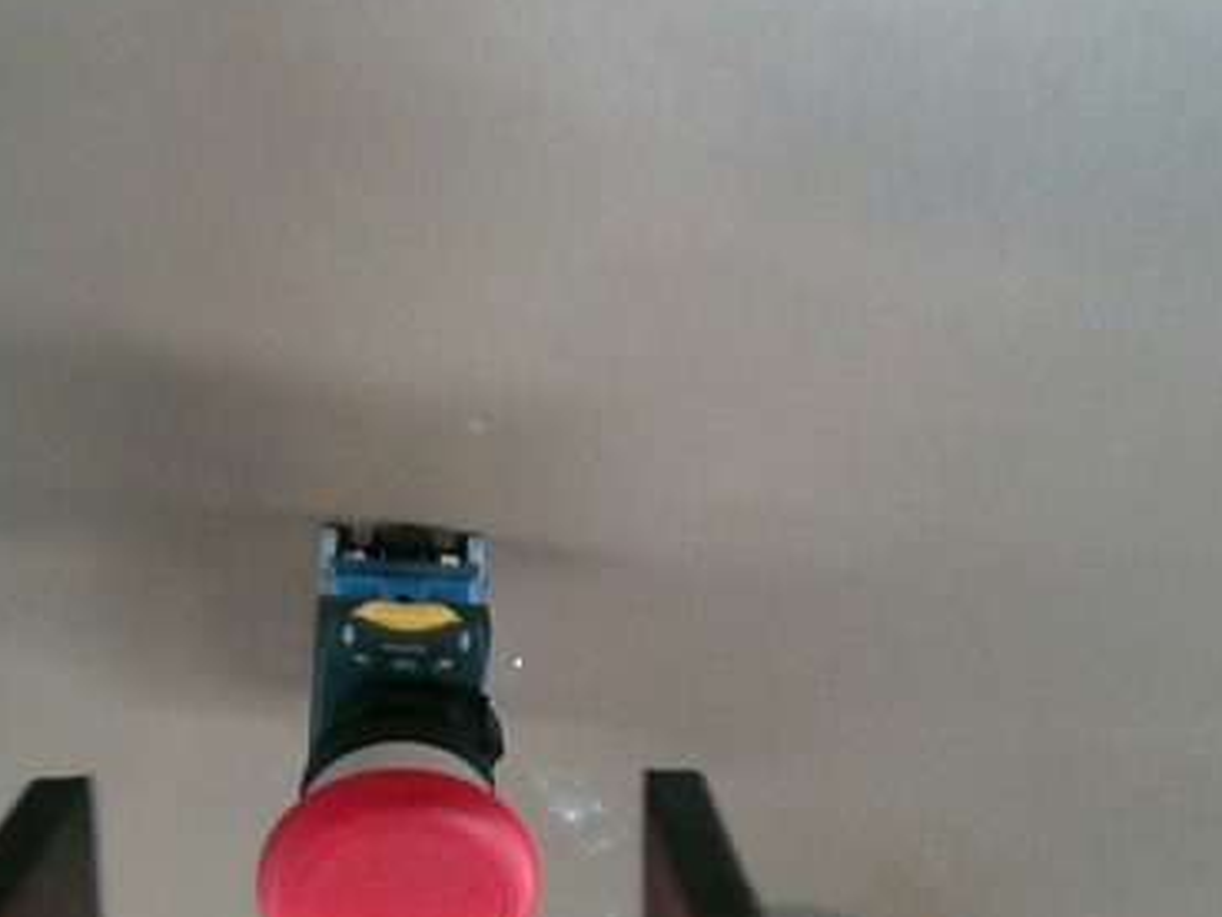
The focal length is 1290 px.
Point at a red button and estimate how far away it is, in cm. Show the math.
Position in the image: (400, 875)
Edges: (257, 883), (536, 883)
Size in pixels = 536 − 257 = 279 px
True size ≈ 3.8 cm
Depth = focal length × true size / size in pixels = 1290 × 3.8 / 279 = 17.6 cm
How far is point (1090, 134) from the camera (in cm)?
21.9
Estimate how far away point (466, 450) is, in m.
0.234
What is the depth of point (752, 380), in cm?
23.2
